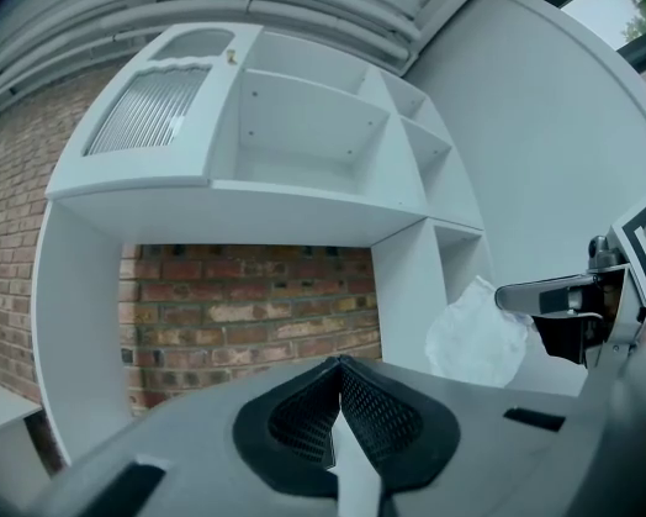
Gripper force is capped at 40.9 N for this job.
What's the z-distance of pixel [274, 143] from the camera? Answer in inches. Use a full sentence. Relative to the camera, pixel [274, 143] sits at a depth of 20.1 in.
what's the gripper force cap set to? The gripper force cap is 40.9 N.
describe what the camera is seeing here A wide-angle view past a black-tipped gripper shows a white shelving unit with a ribbed-panel door in front of a brick wall, with a second gripper at the right holding a crumpled white cloth or similar material.
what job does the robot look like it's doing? It looks like it's wiping down or cleaning the white shelving unit, though one frame can't confirm it.
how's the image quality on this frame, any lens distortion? It's reasonably clear, with strong fisheye distortion and a cool, bluish tint.
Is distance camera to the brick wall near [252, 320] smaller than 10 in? no
